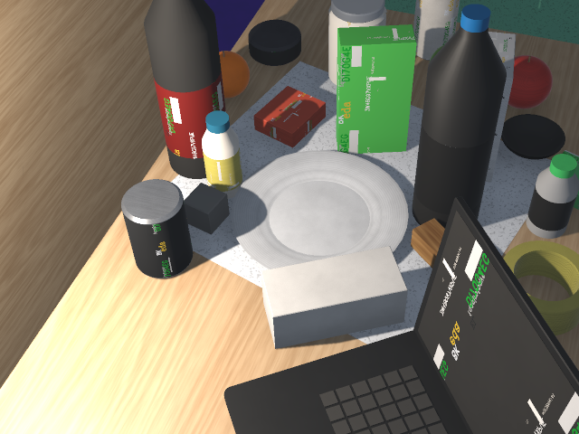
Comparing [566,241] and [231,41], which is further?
[231,41]

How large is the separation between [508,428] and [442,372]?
0.130 metres

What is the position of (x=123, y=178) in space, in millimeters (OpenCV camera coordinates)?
(-323, -75, 1632)

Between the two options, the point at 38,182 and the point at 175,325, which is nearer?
the point at 175,325

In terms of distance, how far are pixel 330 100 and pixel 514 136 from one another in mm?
278

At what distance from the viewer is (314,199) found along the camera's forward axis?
3.727 ft

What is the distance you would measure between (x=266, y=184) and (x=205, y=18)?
248mm

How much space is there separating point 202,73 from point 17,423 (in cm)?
46.6

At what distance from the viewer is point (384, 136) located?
1175mm

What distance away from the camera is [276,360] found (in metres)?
0.971

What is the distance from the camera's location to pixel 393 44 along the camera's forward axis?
1.061 metres

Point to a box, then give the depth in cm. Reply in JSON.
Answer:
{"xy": [289, 116], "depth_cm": 121.5}

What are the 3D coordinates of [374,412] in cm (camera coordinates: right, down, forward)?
(9.2, 21.2, 90.7)

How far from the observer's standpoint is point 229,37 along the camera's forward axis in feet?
9.682

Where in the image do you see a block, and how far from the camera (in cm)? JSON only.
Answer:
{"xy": [206, 208], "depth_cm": 107.8}

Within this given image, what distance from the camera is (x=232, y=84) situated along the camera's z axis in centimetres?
125.0

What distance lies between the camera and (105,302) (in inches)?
40.74

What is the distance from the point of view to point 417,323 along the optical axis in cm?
96.6

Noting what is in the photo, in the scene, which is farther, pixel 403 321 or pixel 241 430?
pixel 403 321
